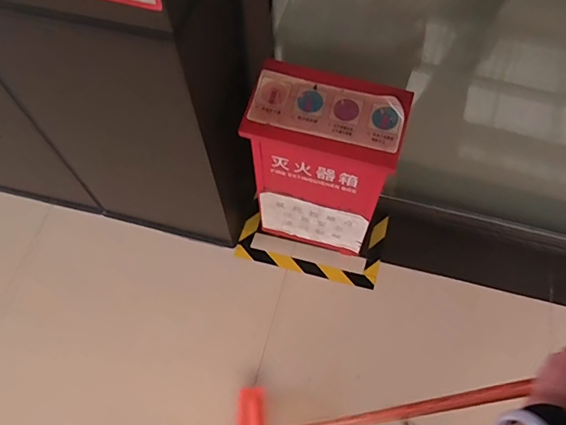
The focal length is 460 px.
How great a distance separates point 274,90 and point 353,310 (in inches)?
27.53

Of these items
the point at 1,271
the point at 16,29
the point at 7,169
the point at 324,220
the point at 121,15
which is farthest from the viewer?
the point at 1,271

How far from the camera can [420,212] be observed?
1.472 meters

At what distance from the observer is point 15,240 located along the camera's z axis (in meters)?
2.015

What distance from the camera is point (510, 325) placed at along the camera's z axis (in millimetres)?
1312

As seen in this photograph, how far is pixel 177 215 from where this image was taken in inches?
57.06

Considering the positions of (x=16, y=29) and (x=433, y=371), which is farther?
(x=433, y=371)

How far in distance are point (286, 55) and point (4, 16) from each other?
1.884 feet

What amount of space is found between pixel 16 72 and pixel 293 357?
3.221ft

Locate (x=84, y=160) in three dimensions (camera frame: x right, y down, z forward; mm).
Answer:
(-537, -138, 1276)

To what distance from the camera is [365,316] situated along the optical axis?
1359mm

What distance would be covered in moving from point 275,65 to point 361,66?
0.223 m

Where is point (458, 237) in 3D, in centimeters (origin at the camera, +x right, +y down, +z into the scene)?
(57.8, 8.4, 147.5)

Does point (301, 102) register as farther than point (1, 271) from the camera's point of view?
No

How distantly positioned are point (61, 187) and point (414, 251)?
1144 mm

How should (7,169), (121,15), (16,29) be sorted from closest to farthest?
(121,15) → (16,29) → (7,169)

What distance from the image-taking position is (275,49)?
1.125m

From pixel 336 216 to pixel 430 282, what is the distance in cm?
40.3

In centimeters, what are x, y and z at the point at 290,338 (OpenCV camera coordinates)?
(2.5, 38.1, 135.0)

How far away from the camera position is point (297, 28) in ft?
3.617

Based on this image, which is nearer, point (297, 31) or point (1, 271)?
point (297, 31)

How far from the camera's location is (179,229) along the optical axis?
1.492 metres

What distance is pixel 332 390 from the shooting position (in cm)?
126.8
